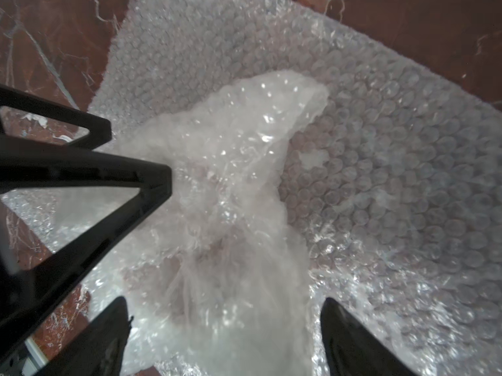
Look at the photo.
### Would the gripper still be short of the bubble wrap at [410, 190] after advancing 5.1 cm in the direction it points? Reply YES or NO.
YES

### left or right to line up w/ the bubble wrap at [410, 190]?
Right

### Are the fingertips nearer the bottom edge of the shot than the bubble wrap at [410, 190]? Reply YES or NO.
YES

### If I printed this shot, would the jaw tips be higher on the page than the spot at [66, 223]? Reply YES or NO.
NO

